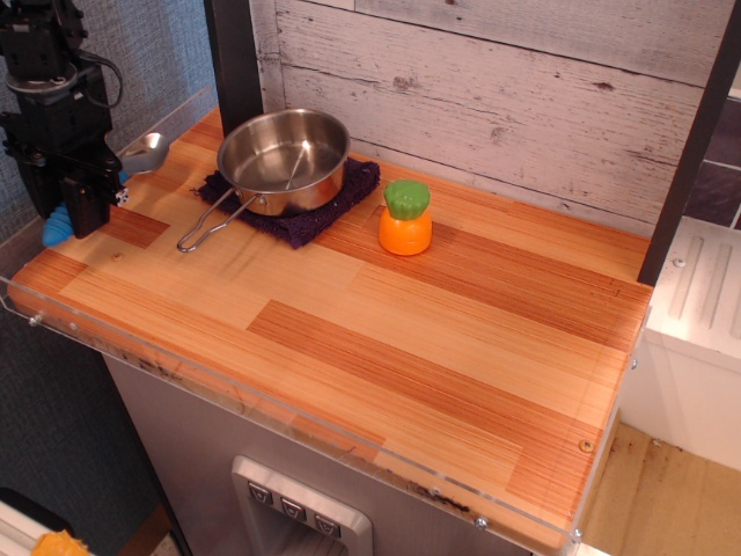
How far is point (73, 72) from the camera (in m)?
0.427
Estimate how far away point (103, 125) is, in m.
0.463
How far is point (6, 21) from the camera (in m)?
0.394
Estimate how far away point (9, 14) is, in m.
0.401
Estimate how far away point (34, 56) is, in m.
0.402
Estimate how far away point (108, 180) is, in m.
0.444
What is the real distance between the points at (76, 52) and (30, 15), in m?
0.030
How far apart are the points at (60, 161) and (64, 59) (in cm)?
7.5
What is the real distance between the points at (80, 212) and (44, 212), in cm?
4.5
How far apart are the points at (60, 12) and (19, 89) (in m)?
0.053
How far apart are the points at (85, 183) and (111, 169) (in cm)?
2.7
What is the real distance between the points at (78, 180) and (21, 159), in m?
0.047
